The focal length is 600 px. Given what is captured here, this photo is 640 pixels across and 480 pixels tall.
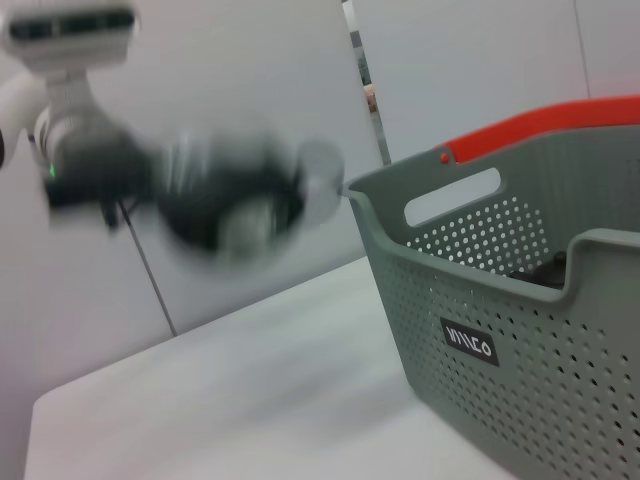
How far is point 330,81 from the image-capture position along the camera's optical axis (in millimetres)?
913

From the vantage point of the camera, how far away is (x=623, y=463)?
0.307 m

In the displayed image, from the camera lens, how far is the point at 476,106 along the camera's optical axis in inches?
29.13

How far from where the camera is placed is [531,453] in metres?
0.383

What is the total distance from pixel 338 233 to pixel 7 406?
0.533 m

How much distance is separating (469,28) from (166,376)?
548mm

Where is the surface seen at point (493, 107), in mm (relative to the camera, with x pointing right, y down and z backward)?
(196, -157, -713)

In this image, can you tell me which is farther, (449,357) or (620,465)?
(449,357)

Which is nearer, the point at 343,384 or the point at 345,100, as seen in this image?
the point at 343,384

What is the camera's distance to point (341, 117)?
930 mm

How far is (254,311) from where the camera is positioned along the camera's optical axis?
0.867 meters

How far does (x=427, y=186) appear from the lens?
1.869ft

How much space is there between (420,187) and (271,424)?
0.867 ft

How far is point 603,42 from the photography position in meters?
0.550

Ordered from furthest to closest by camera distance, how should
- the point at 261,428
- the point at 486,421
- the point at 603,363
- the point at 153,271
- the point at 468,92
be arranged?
the point at 153,271 > the point at 468,92 > the point at 261,428 > the point at 486,421 > the point at 603,363

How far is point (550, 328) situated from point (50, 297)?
0.724m

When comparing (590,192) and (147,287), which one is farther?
(147,287)

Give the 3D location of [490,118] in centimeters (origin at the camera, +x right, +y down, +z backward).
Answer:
(19.6, -14.7, -72.5)

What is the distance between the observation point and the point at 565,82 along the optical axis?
23.83 inches

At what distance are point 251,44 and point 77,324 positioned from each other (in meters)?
0.466

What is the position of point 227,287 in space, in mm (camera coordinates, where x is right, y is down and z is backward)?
(-150, 69, -920)

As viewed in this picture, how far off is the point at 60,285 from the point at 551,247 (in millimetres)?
639

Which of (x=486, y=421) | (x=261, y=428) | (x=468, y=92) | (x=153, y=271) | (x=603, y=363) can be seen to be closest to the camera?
(x=603, y=363)
